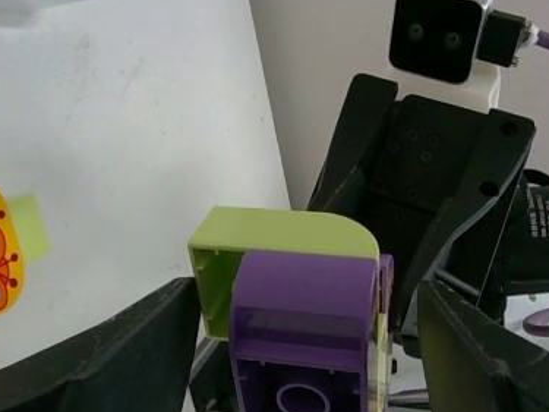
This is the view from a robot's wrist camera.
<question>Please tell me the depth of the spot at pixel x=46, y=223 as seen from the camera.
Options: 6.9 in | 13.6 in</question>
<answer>13.6 in</answer>
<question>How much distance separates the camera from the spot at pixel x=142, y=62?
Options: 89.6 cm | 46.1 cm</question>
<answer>46.1 cm</answer>
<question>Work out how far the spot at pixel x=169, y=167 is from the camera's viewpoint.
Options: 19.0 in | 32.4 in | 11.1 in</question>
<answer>19.0 in</answer>
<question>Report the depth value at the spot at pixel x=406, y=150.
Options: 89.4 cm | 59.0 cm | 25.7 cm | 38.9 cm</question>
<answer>25.7 cm</answer>
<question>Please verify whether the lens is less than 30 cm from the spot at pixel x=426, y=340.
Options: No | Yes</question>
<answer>Yes</answer>
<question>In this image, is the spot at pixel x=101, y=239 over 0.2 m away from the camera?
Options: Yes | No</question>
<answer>Yes</answer>
